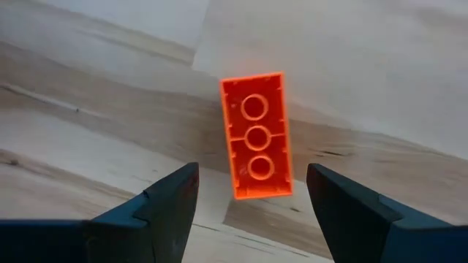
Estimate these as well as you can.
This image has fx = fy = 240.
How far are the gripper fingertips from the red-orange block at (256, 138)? Roughly 0.022 m.
